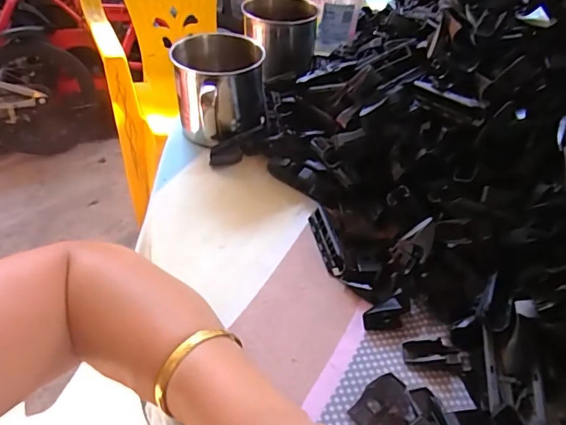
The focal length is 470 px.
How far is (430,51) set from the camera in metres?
0.42

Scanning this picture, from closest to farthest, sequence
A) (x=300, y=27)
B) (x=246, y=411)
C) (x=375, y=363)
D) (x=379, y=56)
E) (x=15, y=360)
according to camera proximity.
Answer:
(x=246, y=411) < (x=15, y=360) < (x=375, y=363) < (x=379, y=56) < (x=300, y=27)

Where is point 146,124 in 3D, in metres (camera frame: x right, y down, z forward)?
(-0.352, -0.227, 1.227)

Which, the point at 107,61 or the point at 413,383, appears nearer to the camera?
the point at 413,383

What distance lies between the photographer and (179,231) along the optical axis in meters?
0.42

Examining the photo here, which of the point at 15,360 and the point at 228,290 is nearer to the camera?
the point at 15,360

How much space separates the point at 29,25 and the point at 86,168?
476mm

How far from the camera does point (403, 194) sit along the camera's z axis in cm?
38.8

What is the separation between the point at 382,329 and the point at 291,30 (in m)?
0.36

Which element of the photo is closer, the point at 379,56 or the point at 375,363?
the point at 375,363

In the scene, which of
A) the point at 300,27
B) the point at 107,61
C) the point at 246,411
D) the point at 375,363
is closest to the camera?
the point at 246,411

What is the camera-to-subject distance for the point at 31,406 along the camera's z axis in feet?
3.43

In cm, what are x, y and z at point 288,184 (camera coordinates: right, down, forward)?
(0.6, -2.7, 45.5)

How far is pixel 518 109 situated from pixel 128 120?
1.05m

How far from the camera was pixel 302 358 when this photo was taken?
329 millimetres

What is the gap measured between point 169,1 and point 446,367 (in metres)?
1.35

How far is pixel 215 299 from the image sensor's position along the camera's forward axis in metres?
0.36

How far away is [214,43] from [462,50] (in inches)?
9.88

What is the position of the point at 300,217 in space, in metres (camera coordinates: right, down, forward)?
(0.016, 0.004, 0.427)

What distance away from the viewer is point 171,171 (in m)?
0.47

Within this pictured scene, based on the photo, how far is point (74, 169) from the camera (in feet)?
5.39

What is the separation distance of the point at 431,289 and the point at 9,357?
28.5cm

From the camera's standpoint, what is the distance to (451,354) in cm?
32.8
